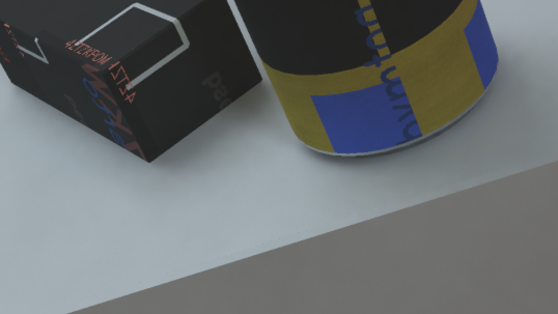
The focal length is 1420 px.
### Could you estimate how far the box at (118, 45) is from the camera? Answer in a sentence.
That's 45.3 cm.

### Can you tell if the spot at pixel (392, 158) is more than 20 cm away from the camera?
yep

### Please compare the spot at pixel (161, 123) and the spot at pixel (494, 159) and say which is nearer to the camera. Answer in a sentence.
The spot at pixel (494, 159) sits closer.

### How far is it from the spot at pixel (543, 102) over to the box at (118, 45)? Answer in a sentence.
I get 13.6 cm.

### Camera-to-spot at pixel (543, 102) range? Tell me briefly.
Roughly 40.7 cm.

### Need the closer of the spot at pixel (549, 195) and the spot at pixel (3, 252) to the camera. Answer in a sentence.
Pretty sure it's the spot at pixel (549, 195).

